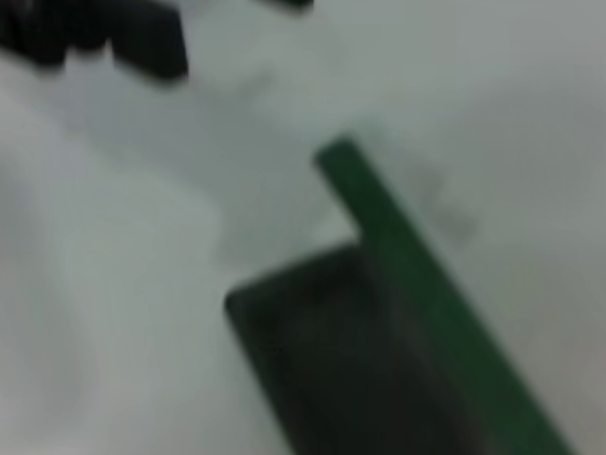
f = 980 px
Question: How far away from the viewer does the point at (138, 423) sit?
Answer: 36.5 cm

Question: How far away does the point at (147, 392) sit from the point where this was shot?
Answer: 37.2 cm

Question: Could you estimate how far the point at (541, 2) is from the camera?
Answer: 48.4 cm

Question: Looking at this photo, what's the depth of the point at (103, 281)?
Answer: 40.4 cm

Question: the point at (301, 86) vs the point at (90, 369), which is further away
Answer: The point at (301, 86)

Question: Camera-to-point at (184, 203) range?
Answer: 42.6 cm

